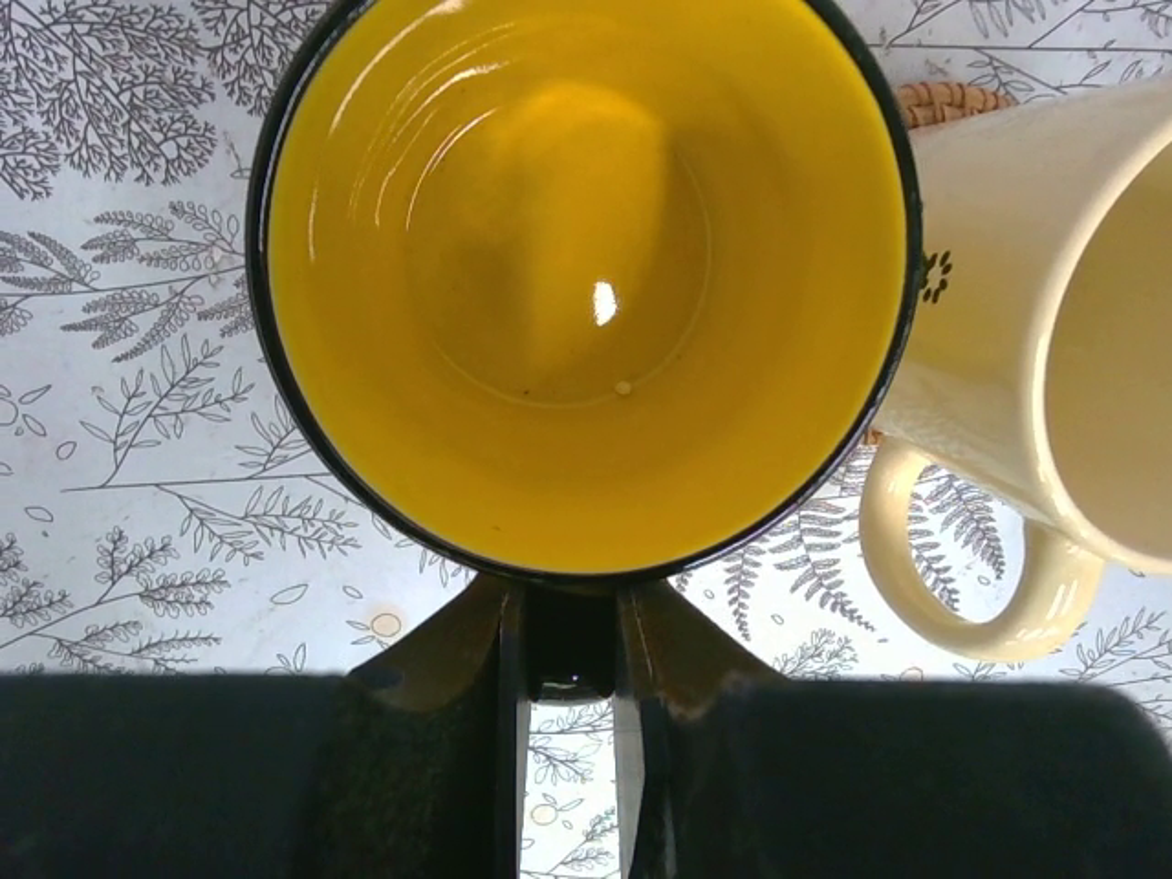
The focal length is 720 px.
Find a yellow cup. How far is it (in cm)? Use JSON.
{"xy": [583, 255], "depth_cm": 15.2}
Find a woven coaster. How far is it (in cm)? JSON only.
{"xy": [925, 101], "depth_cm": 18.3}
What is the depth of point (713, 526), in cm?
10.7
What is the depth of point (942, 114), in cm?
18.4
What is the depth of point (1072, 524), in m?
0.114
